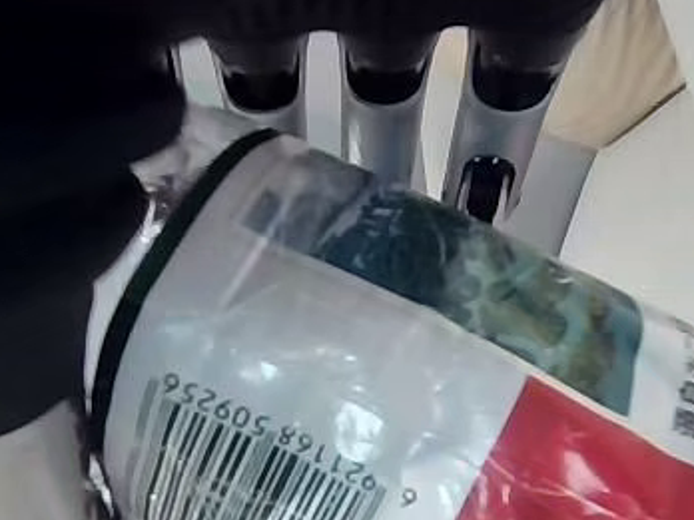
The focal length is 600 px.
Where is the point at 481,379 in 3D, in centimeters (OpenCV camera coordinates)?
(1.8, 1.6, 8.1)

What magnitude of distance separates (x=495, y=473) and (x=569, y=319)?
1.11 inches

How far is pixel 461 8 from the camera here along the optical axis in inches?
2.99

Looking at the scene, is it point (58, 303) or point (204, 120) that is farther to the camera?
point (204, 120)

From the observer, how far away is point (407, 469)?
0.07 m

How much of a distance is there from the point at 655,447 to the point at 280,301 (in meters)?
0.05

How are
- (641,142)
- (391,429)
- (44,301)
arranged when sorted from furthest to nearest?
(641,142) > (391,429) > (44,301)

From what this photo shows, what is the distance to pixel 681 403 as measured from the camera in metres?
0.08

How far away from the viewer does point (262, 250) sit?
85 millimetres

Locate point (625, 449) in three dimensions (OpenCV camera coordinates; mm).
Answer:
(36, 24, 77)

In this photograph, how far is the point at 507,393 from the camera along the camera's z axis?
8.0 centimetres

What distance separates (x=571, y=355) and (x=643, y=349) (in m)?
0.01

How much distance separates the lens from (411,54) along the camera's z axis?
0.12 meters

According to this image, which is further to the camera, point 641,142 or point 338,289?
point 641,142

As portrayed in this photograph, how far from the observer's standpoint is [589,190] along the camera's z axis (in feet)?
3.43

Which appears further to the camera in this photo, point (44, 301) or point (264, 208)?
point (264, 208)

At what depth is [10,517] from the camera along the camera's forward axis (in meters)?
0.07

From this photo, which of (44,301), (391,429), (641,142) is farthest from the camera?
(641,142)

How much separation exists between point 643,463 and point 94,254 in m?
0.07

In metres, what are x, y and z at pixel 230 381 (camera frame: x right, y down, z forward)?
(-0.015, 0.016, 0.078)

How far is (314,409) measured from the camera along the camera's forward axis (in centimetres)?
7.7

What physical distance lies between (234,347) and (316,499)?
23 millimetres

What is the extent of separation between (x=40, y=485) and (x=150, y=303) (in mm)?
26
